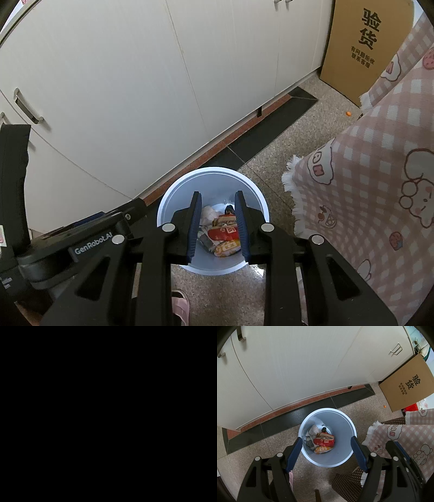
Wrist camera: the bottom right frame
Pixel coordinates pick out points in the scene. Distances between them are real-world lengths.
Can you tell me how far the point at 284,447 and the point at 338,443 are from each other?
14.00 inches

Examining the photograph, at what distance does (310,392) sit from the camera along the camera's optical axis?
0.49 m

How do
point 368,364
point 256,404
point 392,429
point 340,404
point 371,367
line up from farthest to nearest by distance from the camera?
point 340,404
point 371,367
point 368,364
point 256,404
point 392,429

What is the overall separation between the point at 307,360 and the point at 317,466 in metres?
0.61

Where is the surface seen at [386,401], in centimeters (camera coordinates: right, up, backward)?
(83.8, 20.7, -91.4)

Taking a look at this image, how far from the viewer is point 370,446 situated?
1.143ft

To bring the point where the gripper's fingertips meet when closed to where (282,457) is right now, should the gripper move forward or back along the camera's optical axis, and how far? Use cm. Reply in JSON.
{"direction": "back", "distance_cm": 6.4}

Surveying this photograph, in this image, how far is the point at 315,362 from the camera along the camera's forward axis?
26.9 centimetres

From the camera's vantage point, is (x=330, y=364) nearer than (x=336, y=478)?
Yes

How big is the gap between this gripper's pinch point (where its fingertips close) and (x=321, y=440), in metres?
0.37

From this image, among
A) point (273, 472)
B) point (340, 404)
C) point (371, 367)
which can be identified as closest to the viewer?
point (273, 472)

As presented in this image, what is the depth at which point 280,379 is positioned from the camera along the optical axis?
26.3cm

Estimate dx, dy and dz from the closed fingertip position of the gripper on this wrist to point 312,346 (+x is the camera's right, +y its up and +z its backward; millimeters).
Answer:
(-42, 252, -56)

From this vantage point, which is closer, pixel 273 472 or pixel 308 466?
pixel 273 472

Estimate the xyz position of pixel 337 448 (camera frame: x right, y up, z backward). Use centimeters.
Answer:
(6.4, -18.0, -43.9)

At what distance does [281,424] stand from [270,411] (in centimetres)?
11.7

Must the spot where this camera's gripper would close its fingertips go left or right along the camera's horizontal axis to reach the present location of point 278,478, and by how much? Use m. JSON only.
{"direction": "left", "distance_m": 0.036}

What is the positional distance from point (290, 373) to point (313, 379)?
0.449ft

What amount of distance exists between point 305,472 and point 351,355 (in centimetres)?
72.8

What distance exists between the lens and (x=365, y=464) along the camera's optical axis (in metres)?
0.06

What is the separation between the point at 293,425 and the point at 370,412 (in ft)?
2.34

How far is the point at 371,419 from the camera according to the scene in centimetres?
73.6

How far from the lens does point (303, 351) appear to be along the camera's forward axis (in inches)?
7.64

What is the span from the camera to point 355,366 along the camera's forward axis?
1.295ft

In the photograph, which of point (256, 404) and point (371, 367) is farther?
point (371, 367)

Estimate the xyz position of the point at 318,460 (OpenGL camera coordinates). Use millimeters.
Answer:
(-34, -189, -320)

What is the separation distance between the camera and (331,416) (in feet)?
1.33
